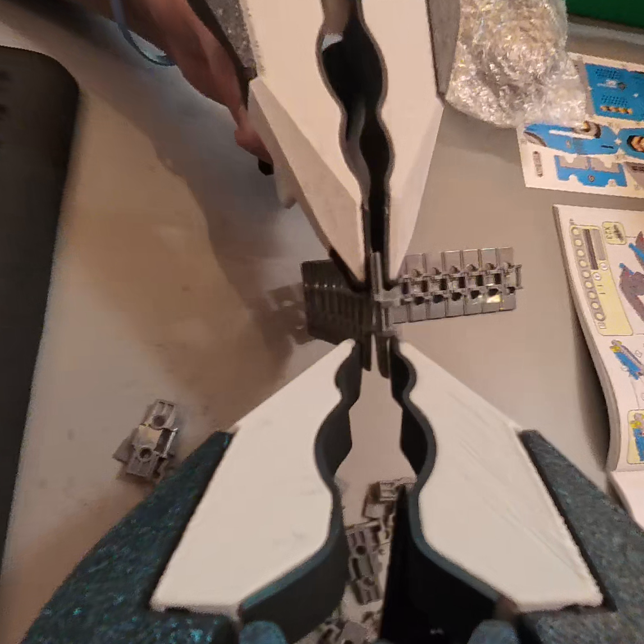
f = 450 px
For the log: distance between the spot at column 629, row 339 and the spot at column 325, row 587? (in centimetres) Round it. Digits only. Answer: 28
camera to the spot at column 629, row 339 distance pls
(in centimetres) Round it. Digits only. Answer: 26
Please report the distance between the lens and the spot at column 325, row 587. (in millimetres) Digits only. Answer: 67
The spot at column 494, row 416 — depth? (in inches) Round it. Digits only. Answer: 4
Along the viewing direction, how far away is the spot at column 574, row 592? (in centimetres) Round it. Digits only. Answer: 5
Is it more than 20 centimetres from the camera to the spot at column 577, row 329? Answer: yes
